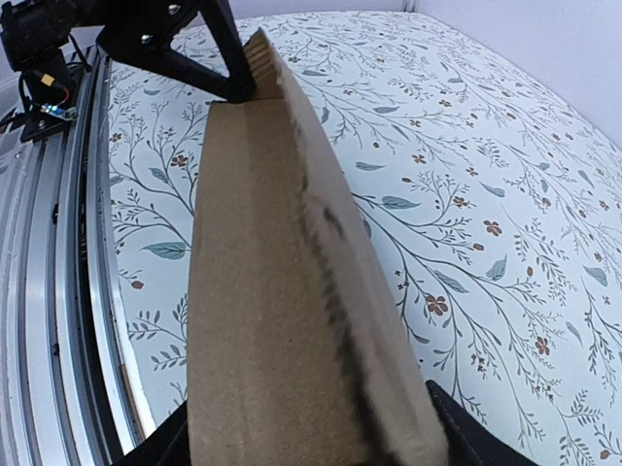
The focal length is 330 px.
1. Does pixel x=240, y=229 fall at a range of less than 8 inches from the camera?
Yep.
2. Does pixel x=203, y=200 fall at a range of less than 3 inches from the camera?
Nope.
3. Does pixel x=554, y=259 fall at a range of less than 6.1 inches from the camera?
Nope.
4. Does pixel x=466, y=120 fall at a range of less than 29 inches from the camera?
Yep.
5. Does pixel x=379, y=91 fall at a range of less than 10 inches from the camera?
Nope.
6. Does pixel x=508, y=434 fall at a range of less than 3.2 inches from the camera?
Nope.
